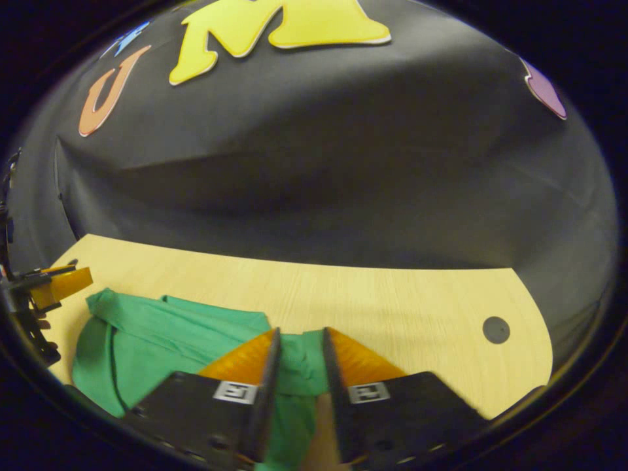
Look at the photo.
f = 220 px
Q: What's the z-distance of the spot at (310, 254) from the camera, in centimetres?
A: 33.4cm
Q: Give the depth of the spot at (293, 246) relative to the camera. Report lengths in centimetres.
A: 33.1cm
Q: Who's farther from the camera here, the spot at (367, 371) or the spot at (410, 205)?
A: the spot at (410, 205)
